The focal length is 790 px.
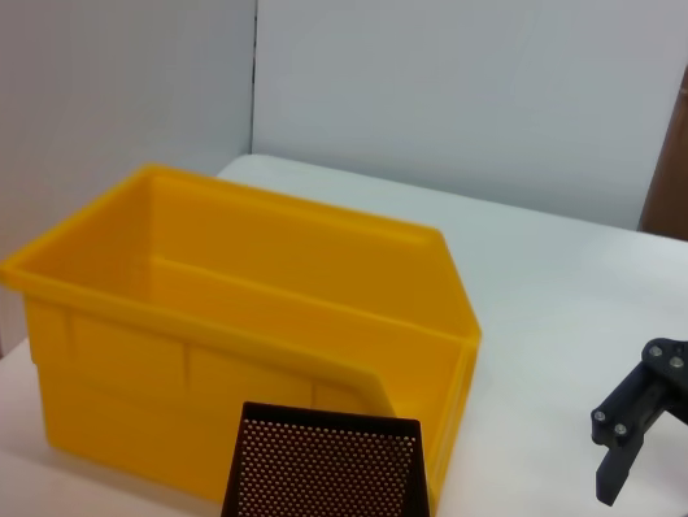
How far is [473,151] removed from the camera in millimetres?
793

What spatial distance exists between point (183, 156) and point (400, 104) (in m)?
0.231

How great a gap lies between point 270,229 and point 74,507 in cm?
18.0

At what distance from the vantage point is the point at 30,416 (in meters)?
0.452

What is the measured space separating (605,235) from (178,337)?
0.493m

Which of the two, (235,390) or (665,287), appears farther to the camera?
(665,287)

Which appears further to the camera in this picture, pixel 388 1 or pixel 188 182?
pixel 388 1

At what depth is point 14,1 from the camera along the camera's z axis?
0.431 meters

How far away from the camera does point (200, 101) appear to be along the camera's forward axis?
701 millimetres

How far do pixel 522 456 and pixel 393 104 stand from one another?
42.4 centimetres

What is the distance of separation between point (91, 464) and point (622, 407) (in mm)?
278

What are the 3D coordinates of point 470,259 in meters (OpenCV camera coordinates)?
(0.106, 0.000, 0.666)

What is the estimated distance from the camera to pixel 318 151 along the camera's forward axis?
833 millimetres

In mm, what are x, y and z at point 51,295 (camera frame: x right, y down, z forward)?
(-133, 17, 358)

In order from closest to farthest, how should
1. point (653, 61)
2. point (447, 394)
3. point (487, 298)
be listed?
1. point (447, 394)
2. point (487, 298)
3. point (653, 61)

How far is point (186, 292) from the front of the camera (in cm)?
49.3

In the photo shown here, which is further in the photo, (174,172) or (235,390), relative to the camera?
(174,172)

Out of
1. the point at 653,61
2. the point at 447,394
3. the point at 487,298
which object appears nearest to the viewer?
the point at 447,394

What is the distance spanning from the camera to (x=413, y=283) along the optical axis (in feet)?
1.480

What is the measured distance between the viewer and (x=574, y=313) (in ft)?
1.998

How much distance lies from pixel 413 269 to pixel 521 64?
374 mm

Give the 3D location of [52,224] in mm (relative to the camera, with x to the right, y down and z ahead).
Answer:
(-190, -23, 513)

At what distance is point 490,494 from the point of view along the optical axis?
0.439m
